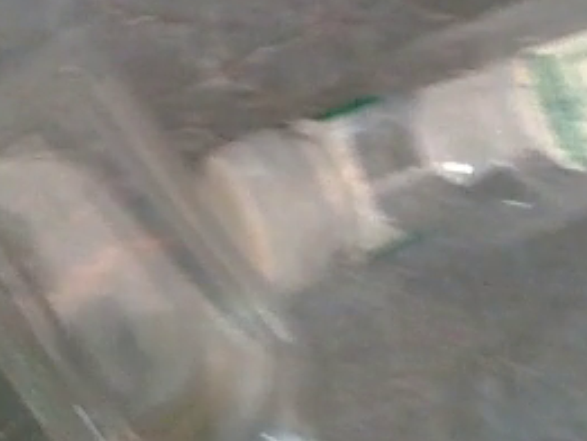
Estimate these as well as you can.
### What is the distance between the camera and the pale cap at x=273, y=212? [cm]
Close to 20.9 centimetres.

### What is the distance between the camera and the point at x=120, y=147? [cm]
Close to 18.4 centimetres.

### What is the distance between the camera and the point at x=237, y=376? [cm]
Close to 19.7 centimetres.

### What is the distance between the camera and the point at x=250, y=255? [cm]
Close to 20.8 centimetres.

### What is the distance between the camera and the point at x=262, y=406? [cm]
Close to 20.0 centimetres.

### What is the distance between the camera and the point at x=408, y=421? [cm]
Close to 26.6 centimetres.

